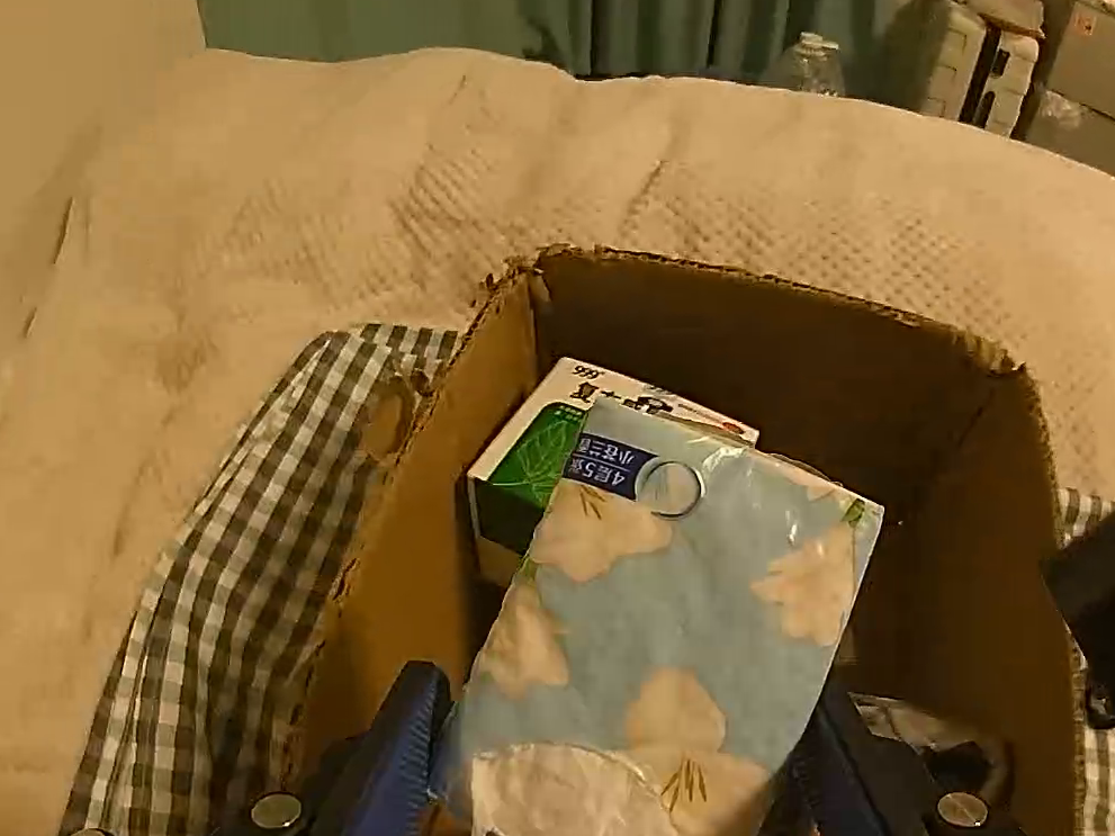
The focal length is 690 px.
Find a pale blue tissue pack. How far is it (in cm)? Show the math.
Position in the image: (645, 681)
Opposite edges: (502, 605), (798, 738)
Span in the image = sqrt((798 - 502)**2 + (738 - 605)**2) = 325 px
True span ~ 5.2 cm
Depth = focal length * true span / span in the image = 690 * 5.2 / 325 = 11.0 cm
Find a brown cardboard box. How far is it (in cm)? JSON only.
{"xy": [901, 406], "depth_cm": 29.5}
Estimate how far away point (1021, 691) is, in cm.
20.6
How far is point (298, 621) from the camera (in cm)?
31.8
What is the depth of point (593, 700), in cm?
10.2
